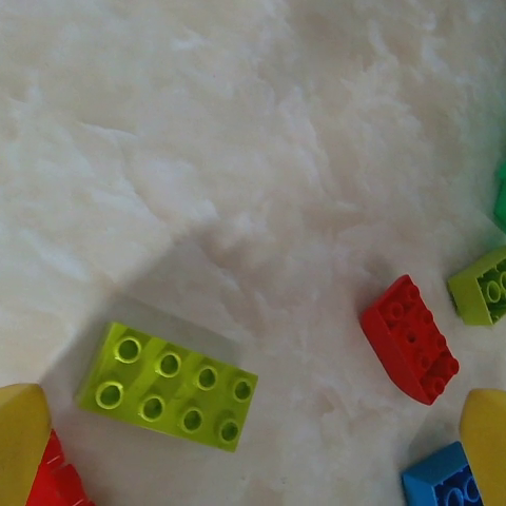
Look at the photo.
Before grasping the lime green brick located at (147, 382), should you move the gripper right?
Nope.
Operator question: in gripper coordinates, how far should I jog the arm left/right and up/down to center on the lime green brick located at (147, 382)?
39 millimeters left; 36 millimeters down.
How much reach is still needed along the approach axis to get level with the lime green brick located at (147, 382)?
46 millimeters.
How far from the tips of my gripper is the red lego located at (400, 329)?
143 millimeters.
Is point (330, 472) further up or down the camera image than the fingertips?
Down.
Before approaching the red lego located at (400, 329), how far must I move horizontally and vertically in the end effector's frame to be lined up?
75 millimeters right; 56 millimeters down.
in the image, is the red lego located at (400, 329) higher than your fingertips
Yep.
